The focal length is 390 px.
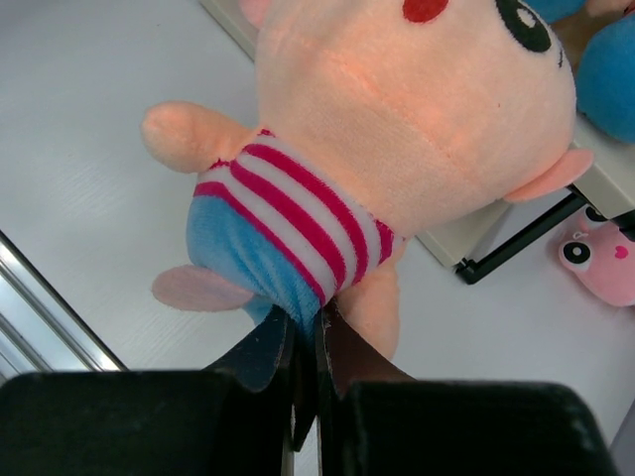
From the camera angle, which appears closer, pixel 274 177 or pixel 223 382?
pixel 223 382

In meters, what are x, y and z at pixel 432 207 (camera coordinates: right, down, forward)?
(0.034, -0.010, 0.115)

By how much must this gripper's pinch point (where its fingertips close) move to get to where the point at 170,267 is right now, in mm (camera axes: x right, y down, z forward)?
(-148, 7, 249)

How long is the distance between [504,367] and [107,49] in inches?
23.31

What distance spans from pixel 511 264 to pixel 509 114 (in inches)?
17.25

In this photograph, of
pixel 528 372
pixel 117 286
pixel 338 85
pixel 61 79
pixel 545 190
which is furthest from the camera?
pixel 528 372

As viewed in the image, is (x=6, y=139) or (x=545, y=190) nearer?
(x=545, y=190)

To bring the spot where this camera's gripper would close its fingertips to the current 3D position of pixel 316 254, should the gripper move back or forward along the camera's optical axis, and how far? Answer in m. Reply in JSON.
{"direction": "back", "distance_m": 0.039}

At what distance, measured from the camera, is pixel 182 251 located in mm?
405

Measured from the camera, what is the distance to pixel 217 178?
125 mm

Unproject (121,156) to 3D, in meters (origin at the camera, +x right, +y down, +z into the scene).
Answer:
(-0.210, -0.092, 0.415)

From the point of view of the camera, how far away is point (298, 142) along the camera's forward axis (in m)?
0.116

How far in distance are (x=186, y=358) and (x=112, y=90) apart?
305 mm

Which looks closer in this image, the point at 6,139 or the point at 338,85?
the point at 338,85

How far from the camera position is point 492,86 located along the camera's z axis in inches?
4.12

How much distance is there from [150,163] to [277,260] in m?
0.365

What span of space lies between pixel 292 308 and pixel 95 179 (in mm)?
377

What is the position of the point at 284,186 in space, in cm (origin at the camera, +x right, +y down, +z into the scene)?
(-1.0, -1.6, 11.4)

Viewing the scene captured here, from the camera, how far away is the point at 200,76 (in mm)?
460

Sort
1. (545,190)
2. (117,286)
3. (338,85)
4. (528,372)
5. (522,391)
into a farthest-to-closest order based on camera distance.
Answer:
(528,372) > (117,286) > (545,190) > (338,85) > (522,391)

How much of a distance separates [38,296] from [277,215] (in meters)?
0.361

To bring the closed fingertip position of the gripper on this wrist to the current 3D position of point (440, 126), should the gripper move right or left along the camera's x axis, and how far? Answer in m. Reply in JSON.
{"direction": "right", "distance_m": 0.036}

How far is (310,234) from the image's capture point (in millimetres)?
110

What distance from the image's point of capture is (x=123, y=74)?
43.8 centimetres

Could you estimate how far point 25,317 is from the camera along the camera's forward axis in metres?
0.356

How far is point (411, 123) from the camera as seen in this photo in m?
0.102

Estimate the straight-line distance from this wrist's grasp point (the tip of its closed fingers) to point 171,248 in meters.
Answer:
0.294
